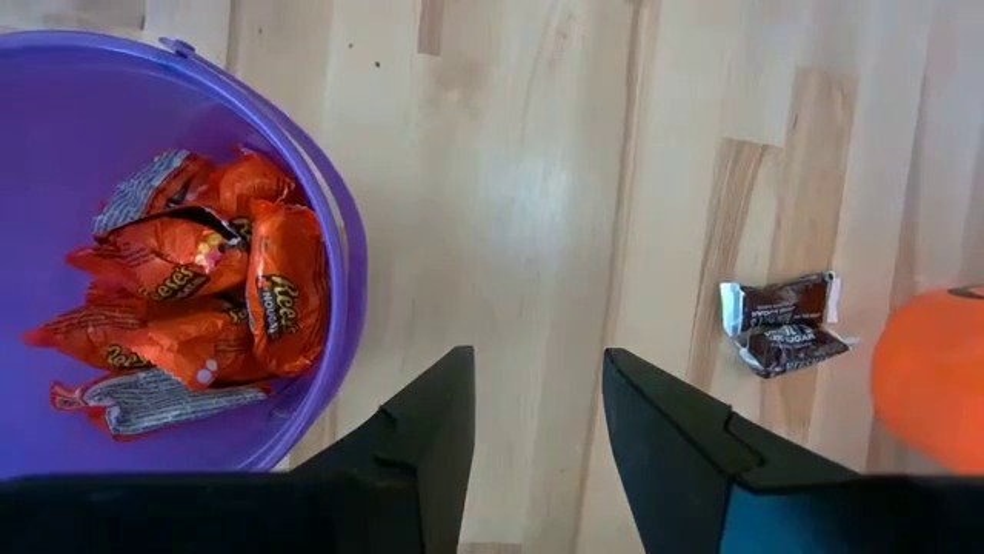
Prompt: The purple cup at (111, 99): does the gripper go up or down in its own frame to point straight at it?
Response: Up

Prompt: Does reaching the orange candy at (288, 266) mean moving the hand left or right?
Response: Left

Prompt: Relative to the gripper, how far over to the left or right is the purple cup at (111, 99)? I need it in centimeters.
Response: 14.0 centimeters to the left

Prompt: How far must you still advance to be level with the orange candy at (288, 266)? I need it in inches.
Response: 3.3 inches

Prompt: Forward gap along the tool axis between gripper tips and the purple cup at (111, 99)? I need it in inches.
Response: 3.1 inches

